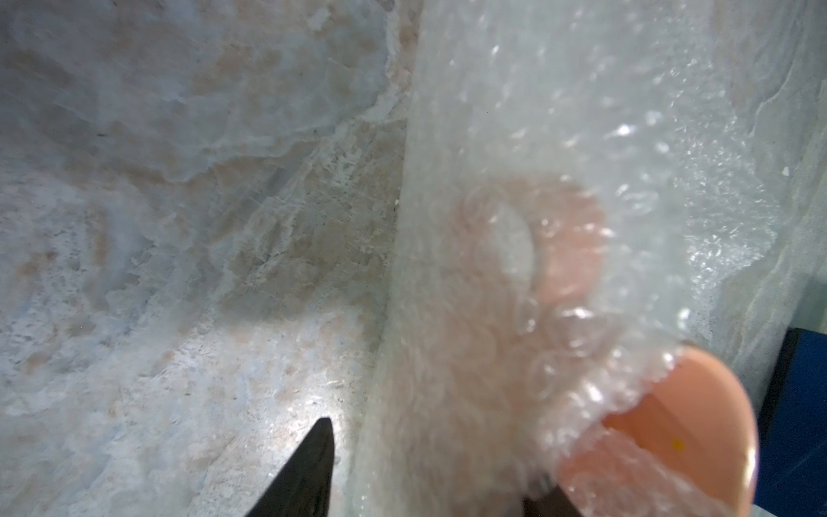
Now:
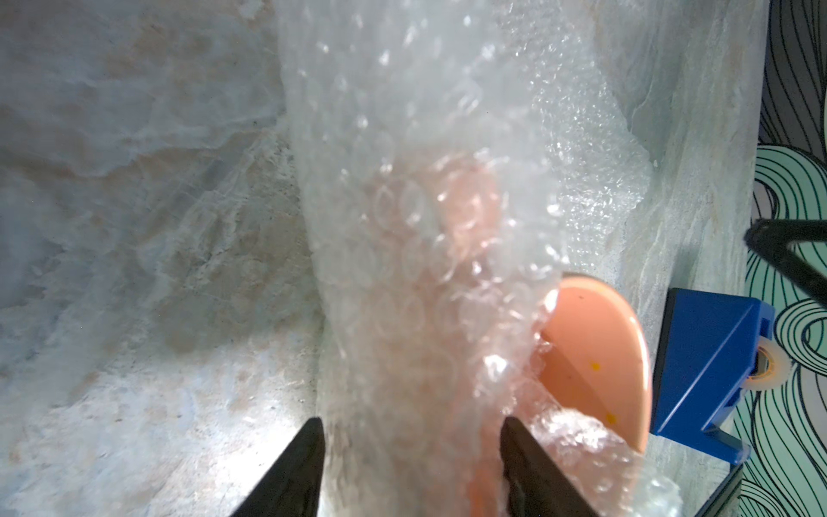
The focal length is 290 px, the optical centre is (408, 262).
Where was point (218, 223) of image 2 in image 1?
[277, 227]
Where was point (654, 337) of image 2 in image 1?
[761, 385]
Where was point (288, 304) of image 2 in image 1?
[334, 307]
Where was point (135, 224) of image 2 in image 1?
[208, 225]
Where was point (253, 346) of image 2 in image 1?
[300, 343]
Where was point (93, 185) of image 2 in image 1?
[178, 189]
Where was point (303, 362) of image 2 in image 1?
[345, 363]
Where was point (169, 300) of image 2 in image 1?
[233, 294]
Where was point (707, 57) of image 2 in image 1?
out of view
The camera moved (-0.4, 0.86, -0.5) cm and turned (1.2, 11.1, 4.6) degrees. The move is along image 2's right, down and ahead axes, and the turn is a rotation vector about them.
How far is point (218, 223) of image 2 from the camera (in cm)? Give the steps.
Same point in image 1: (277, 227)
Lens distortion: small
With the camera's turn undone = (277, 227) rotated by (-1.2, -11.1, -4.6) degrees = (200, 244)
Parallax in y = 244 - 223 = 21 px
Pixels from centre = 244 - 262 = -18 px
Depth = (focal length × move down - pixels from centre × move ahead) / parallax = (290 × 0.86 - (-18) × (-0.5)) / 21 = (249.4 - 9) / 21 = 240.4 / 21 = 11.4 cm
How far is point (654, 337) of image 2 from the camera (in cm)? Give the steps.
Same point in image 1: (761, 385)
Lens distortion: small, but non-square pixels can throw off triangulation
Estimated depth ≈ 31.1 cm
